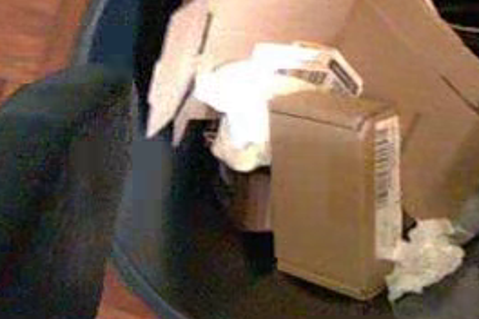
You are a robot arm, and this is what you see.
The cardboard box at (x=338, y=216) length? Answer: 14 centimeters
I want to know how far the cardboard box at (x=338, y=216) is from the camera. Answer: 51 centimeters
How wide must the gripper open to fit around the cardboard box at (x=338, y=216)? Answer: 9 centimeters
